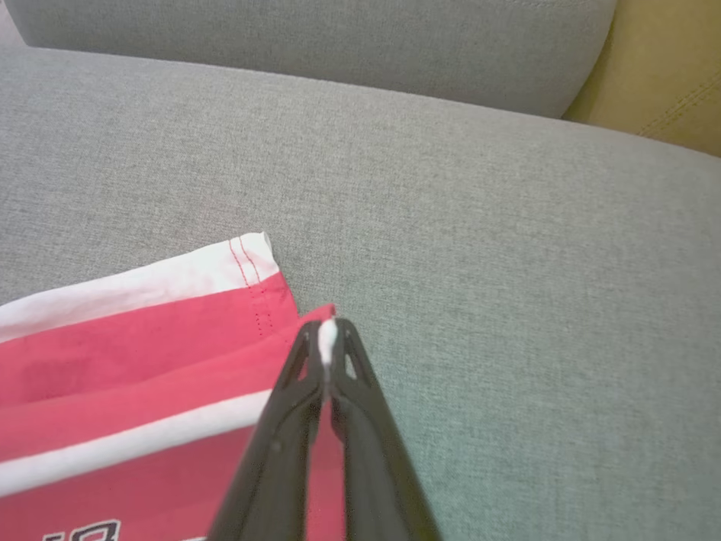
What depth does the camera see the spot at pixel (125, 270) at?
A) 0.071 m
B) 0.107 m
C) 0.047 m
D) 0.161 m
D

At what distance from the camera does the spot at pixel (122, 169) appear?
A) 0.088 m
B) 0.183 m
B

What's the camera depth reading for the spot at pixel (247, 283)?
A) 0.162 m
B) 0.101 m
A

